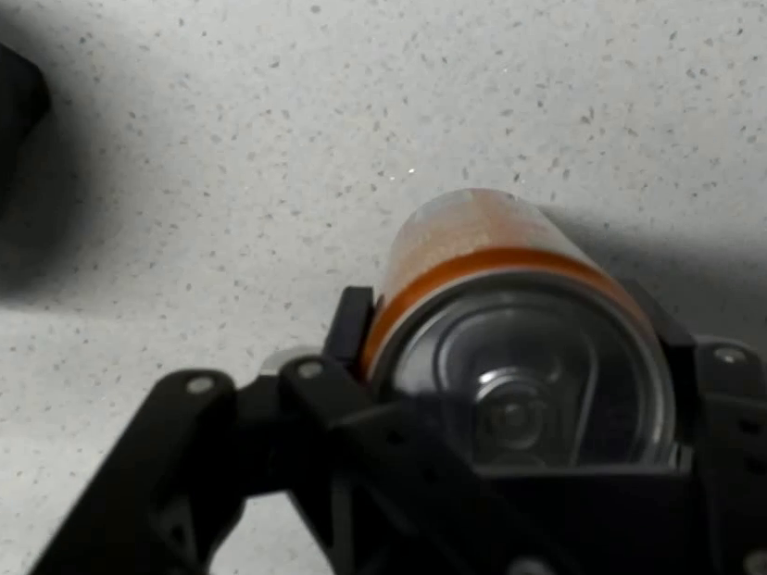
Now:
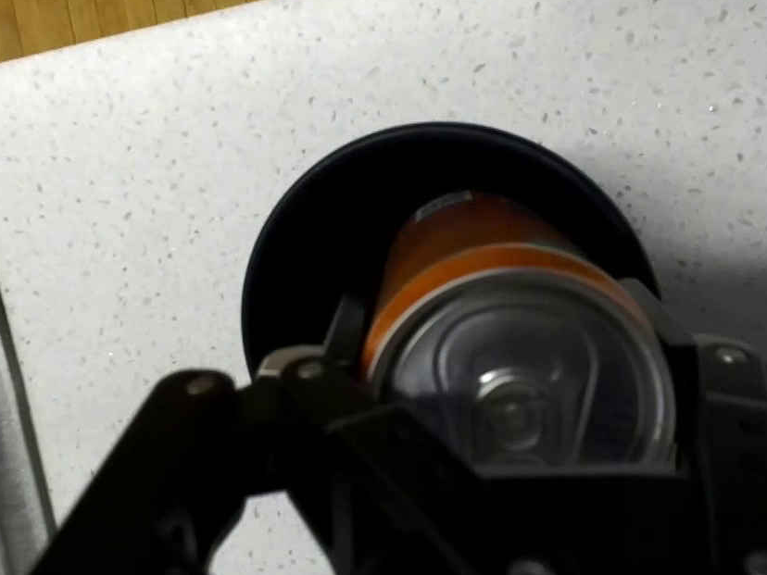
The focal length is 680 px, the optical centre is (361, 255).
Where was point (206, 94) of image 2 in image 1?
out of view
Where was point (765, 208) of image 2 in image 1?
[219, 33]
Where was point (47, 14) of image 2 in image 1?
out of view
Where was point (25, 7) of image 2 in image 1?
out of view
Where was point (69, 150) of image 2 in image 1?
out of view
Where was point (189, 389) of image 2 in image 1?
on the gripper
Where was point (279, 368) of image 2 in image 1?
on the gripper
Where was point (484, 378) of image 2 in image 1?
moved
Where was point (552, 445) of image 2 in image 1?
moved
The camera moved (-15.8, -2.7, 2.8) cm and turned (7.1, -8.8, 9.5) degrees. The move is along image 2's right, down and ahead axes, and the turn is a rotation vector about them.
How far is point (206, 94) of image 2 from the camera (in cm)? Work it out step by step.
In image 1: out of view, so can't triangulate
Depth by eye ≈ 27.1 cm
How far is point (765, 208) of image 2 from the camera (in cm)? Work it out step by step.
In image 1: (219, 33)
Lens distortion: small
Corrected for the turn = (219, 33) rotated by (-7.1, 8.8, -9.5) degrees = (302, 143)
Parallax in x = 302 - 765 = -463 px
Pixels from centre = 302 - 361 = -59 px
Depth = (focal length × move right - pixels from centre × move ahead) / parallax = (680 × (-15.8) - (-59) × 2.8) / (-463) = (-10744 - (-165.2)) / (-463) = -10578.8 / (-463) = 22.8 cm
